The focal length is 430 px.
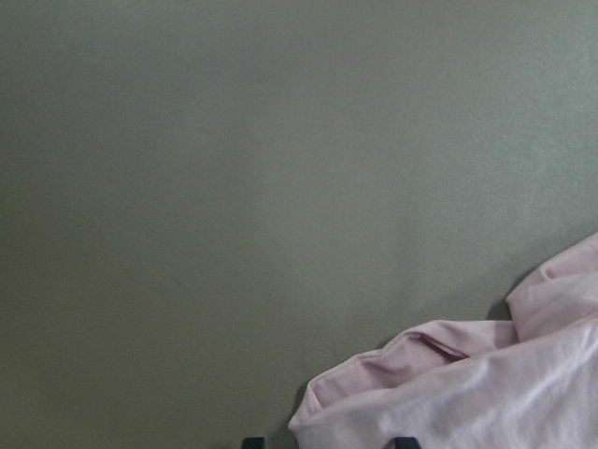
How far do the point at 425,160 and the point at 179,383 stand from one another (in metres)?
0.139

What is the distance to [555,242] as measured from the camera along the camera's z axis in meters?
0.187

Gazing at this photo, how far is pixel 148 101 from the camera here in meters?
0.195

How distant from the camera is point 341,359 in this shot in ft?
0.569

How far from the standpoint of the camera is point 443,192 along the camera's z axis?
0.624 ft

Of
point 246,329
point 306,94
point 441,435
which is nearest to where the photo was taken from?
point 441,435

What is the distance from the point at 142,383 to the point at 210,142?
10.3cm

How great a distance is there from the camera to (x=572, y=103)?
0.202 meters

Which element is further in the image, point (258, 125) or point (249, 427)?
point (258, 125)

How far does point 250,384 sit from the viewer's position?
170mm

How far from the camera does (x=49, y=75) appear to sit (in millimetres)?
196

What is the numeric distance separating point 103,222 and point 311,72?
114 mm

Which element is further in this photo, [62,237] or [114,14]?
[114,14]

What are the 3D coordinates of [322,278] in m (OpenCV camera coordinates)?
(0.010, 0.021, 0.180)

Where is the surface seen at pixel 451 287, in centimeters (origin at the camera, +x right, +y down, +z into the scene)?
(6.3, 2.5, 18.1)

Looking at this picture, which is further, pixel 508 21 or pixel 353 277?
pixel 508 21

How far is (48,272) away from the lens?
0.177 meters

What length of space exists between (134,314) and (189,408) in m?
0.043

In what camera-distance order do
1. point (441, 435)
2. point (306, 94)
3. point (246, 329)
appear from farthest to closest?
point (306, 94) → point (246, 329) → point (441, 435)

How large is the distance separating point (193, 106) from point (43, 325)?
0.111 meters

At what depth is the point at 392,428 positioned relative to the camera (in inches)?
6.03

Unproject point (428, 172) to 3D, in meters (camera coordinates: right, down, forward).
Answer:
(0.057, -0.024, 0.192)

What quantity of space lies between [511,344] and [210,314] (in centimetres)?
12.2
